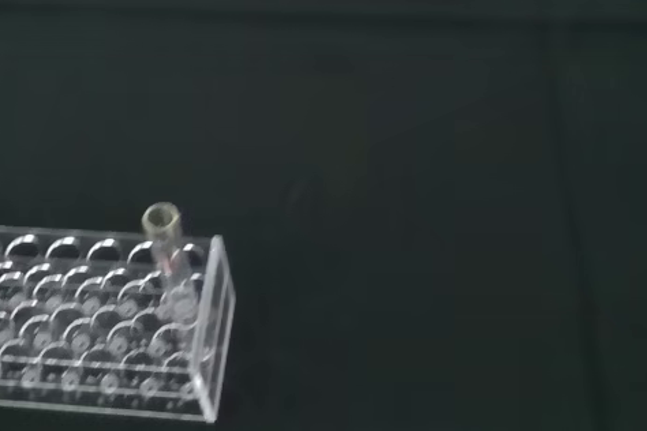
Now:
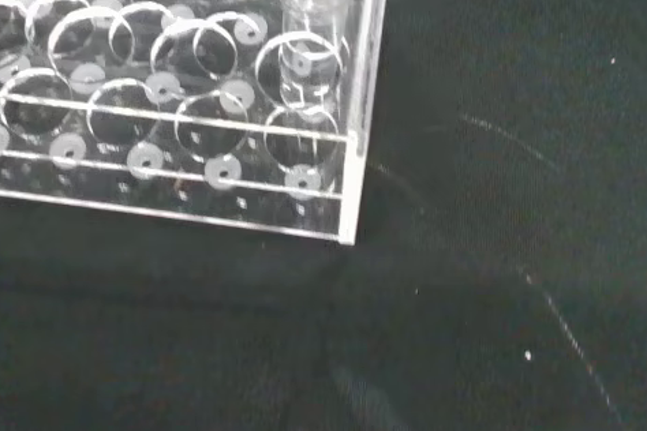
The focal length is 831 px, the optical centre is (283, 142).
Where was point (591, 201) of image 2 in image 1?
[333, 396]
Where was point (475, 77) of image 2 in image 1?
[281, 331]
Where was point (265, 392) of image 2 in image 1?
out of view
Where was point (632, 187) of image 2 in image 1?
[354, 388]
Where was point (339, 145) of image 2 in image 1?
[208, 372]
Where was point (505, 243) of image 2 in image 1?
[289, 421]
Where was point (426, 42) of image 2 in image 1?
[257, 313]
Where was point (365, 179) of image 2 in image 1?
[221, 389]
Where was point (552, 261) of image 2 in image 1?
[311, 429]
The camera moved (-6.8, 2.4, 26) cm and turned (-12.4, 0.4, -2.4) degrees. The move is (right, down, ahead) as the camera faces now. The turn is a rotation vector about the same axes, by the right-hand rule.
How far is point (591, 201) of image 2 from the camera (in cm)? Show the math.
In image 1: (333, 396)
Lens distortion: small
Without the rotation = (333, 396) rotated by (12.4, -0.4, 2.4) degrees = (319, 210)
Disparity in x = 319 - 591 = -272 px
Pixels from centre = 319 - 283 = 36 px
Depth = (focal length * move right - pixels from centre * move ahead) / disparity = (831 * (-6.8) - 36 * 26) / (-272) = (-5650.8 - 936) / (-272) = -6586.8 / (-272) = 24.2 cm
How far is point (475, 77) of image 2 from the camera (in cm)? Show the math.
In image 1: (281, 331)
Lens distortion: small
Without the rotation = (281, 331) rotated by (12.4, -0.4, 2.4) degrees = (271, 148)
Disparity in x = 271 - 475 = -204 px
Pixels from centre = 271 - 283 = -12 px
Depth = (focal length * move right - pixels from centre * move ahead) / disparity = (831 * (-6.8) - (-12) * 26) / (-204) = (-5650.8 - (-312)) / (-204) = -5338.8 / (-204) = 26.2 cm
